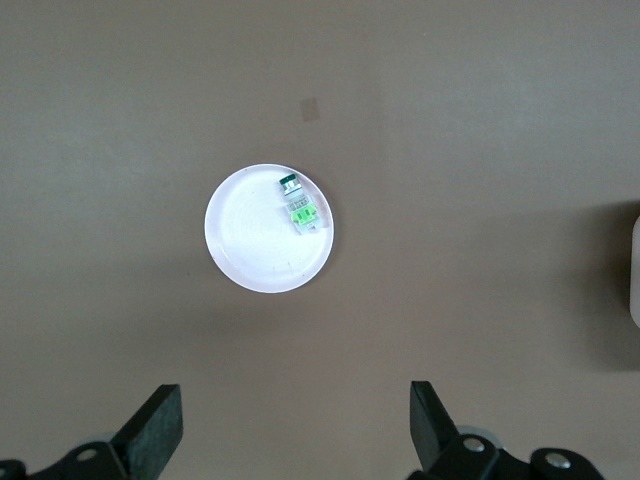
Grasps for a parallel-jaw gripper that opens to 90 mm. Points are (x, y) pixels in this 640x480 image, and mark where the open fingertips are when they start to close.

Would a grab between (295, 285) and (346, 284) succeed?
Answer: No

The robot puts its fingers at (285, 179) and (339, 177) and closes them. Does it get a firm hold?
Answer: No

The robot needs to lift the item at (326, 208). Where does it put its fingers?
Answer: [[293, 228], [294, 164]]

